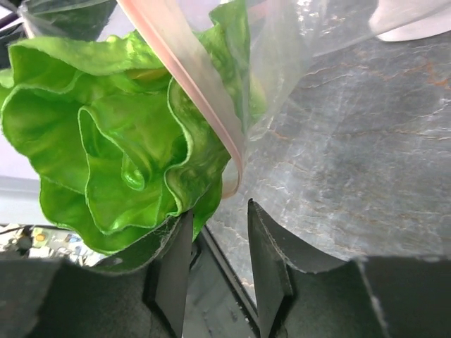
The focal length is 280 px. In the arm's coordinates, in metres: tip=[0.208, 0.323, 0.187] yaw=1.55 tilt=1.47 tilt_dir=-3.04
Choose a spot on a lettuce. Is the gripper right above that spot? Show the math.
Lettuce: pixel (106, 132)
Spot straight below the gripper: (220, 208)
Offset right in the picture: about 0.008 m, ignoring height (the point only appears left of the landing spot because of the viewpoint)
Offset up in the picture: about 0.012 m
Picture right, in the arm's axes = (cos(yaw), sin(yaw)) = (cos(1.55), sin(1.55)) = (0.021, 1.000)
Picture up, in the arm's axes = (-sin(yaw), cos(yaw)) = (-1.000, 0.021)
Move = offset right * picture right + offset up * picture up = 0.008 * (0.021, 1.000) + 0.012 * (-1.000, 0.021) = (-0.012, 0.008) m
Goal = tip + move = (0.208, 0.323) + (-0.012, 0.008) = (0.196, 0.331) m
Length of the move = sqrt((-0.012)^2 + 0.008^2) = 0.014 m
Lined up (within 0.02 m)? 0.014 < 0.02, so yes
